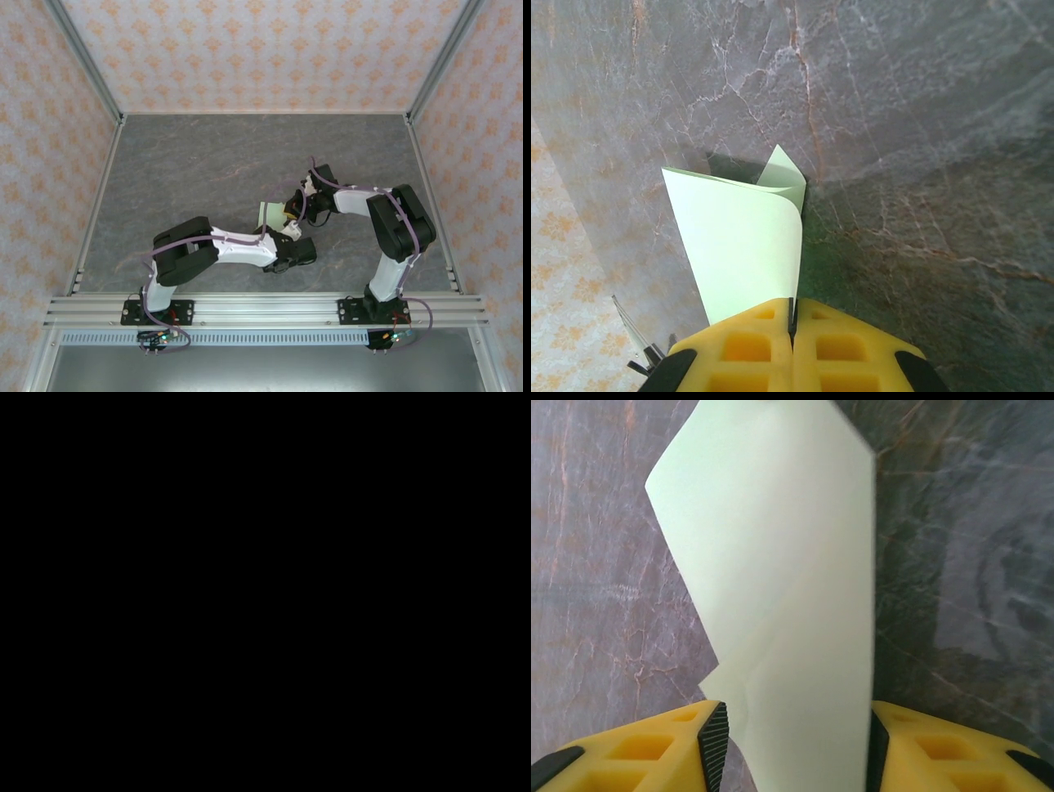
What's the distance from my viewpoint to the sheet at (784, 563) (inches)? Digits only. -> 4.4
Can you tell how far the spot at (569, 680) is from the camera (inches)? Digits only. -> 10.3
which one is more distant the spot at (734, 510) or the spot at (698, 709) -> spot at (734, 510)
Between the spot at (975, 712) and the spot at (673, 618), what's closest to the camera? -> spot at (975, 712)
Distance of the spot at (551, 432) from camera < 20 inches? Write 1 for yes and 0 for no. -> 1
the depth at the spot at (544, 570) (inches)? Digits only. -> 11.6
